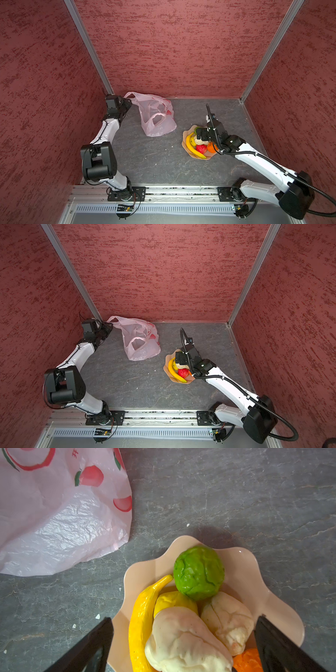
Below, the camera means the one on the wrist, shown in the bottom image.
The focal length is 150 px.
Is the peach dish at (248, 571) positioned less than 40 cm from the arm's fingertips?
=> Yes
